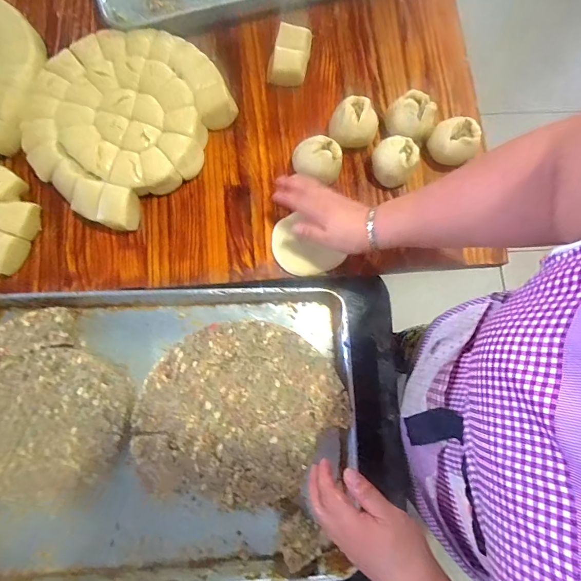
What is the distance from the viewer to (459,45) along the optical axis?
0.681m

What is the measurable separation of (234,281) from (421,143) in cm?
37.5

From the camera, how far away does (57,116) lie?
1.792 feet

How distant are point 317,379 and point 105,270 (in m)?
0.361

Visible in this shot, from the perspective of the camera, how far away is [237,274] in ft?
1.841

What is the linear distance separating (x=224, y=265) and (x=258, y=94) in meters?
0.309

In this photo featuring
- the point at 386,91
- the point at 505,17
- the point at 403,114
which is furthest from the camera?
the point at 505,17

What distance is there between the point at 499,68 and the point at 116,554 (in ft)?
7.301

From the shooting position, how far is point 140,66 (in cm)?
56.9

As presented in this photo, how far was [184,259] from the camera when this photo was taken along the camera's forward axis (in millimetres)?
566

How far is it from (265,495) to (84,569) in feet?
0.918

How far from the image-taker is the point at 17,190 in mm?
543

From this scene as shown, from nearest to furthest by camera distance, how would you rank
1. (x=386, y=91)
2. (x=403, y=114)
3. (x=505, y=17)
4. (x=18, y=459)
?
(x=18, y=459)
(x=403, y=114)
(x=386, y=91)
(x=505, y=17)

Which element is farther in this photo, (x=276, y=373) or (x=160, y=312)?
(x=160, y=312)

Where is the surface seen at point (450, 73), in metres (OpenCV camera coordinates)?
(0.294, -0.399, 0.661)

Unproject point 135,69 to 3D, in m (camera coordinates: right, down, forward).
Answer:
(-0.245, -0.349, 0.567)

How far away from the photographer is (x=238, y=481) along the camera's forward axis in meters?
0.496

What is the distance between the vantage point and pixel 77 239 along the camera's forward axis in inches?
22.00

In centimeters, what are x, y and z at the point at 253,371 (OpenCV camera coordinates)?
(-5.3, 11.8, 52.1)

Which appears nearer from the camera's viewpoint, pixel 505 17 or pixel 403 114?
pixel 403 114

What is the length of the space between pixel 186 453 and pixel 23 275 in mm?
363

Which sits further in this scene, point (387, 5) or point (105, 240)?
point (387, 5)

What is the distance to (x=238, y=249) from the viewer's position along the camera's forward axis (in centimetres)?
57.0
